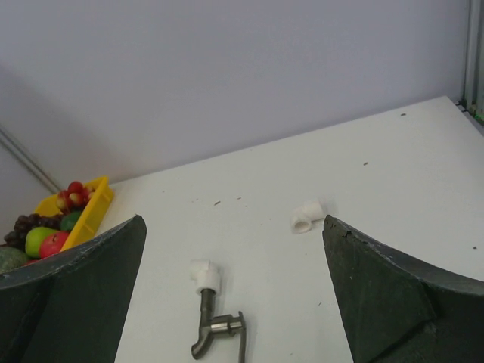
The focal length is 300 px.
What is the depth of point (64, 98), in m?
0.769
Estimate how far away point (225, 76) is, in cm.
67.7
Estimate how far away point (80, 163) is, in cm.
91.9
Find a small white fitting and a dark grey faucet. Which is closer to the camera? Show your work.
Small white fitting: pixel (204, 271), depth ≈ 48.8 cm
Dark grey faucet: pixel (224, 325), depth ≈ 40.5 cm
Comparison: 40.5 < 48.8
Closer to the camera: dark grey faucet
